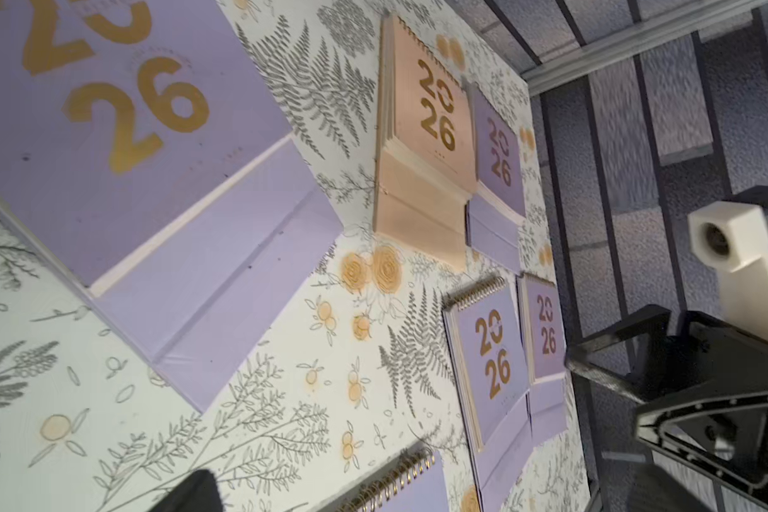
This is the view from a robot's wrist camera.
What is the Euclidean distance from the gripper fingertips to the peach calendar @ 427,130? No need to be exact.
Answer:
15 inches
